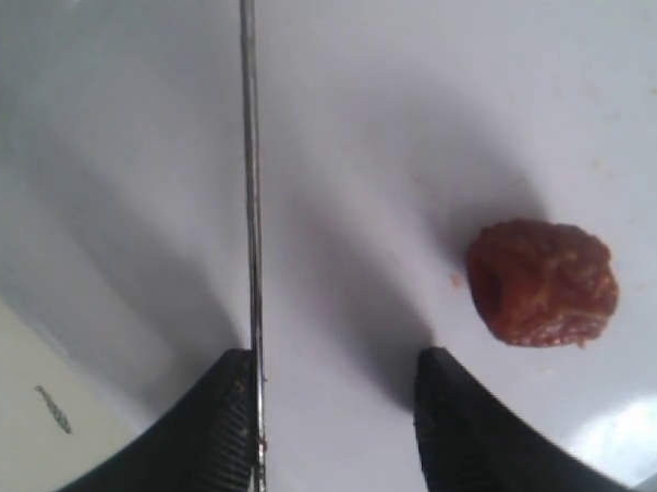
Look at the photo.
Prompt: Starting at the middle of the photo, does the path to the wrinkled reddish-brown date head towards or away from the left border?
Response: away from

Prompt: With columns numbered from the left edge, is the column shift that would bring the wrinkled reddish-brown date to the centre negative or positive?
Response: negative

